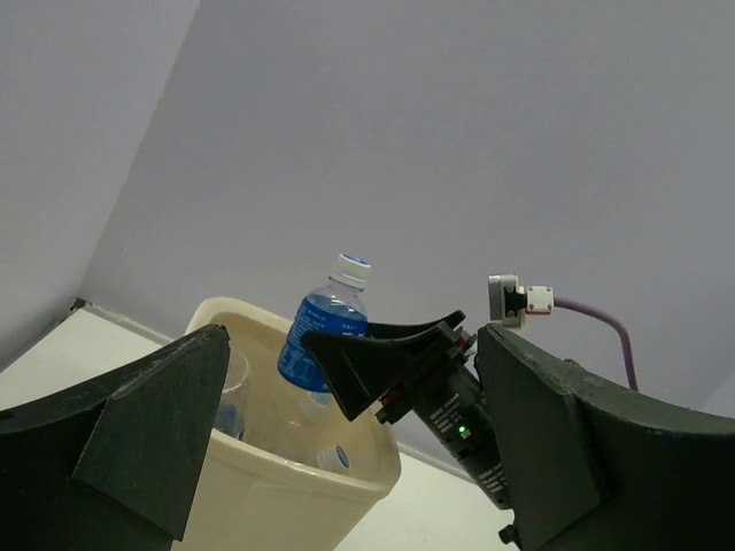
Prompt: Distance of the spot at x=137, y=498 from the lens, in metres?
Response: 0.093m from the camera.

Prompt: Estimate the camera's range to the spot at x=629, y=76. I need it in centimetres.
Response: The spot at x=629, y=76 sits about 69.0cm away.

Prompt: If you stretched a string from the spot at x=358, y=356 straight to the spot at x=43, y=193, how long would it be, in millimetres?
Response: About 405mm apart.

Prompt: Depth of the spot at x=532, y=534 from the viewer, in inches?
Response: Roughly 4.0in from the viewpoint.

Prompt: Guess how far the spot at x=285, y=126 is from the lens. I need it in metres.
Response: 0.693m from the camera.

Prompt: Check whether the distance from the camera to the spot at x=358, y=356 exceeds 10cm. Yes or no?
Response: yes

